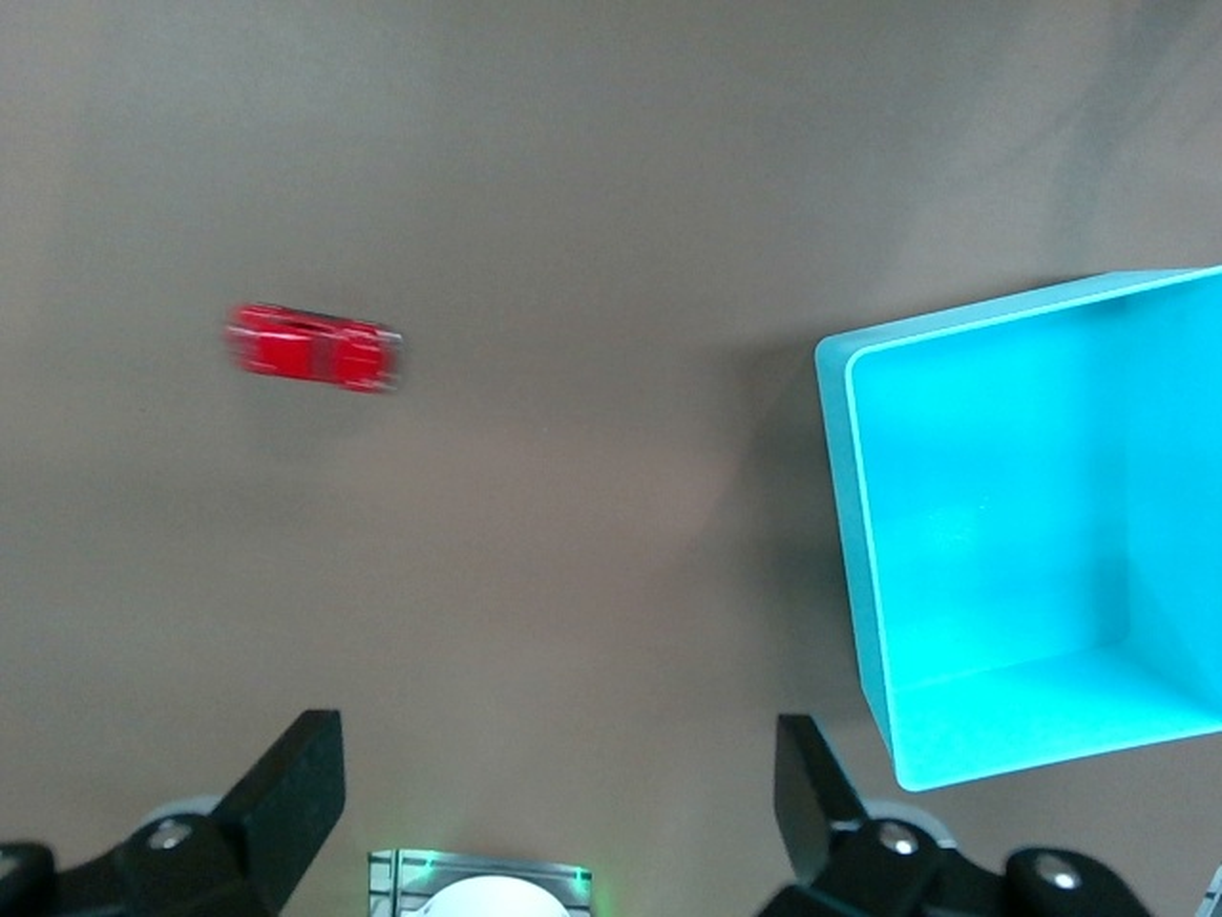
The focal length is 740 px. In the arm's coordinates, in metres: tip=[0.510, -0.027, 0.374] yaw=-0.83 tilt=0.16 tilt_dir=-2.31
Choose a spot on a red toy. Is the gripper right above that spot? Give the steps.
Red toy: pixel (273, 339)
Where the gripper would land: (586, 399)
Error right in the image ≈ -0.205 m
Error up in the image ≈ 0.049 m
Image right, in the arm's axes = (cos(yaw), sin(yaw)) = (cos(-0.83), sin(-0.83)) = (0.675, -0.738)
Image up, in the arm's axes = (-sin(yaw), cos(yaw)) = (0.738, 0.675)
Move = error right · image right + error up · image up = -0.205 · (0.675, -0.738) + 0.049 · (0.738, 0.675) = (-0.102, 0.184) m
Goal = tip + move = (0.510, -0.027) + (-0.102, 0.184) = (0.408, 0.157) m
Length of the move = √((-0.102)² + 0.184²) = 0.210 m
Lined up (within 0.02 m)? 0.210 ≥ 0.02, so no
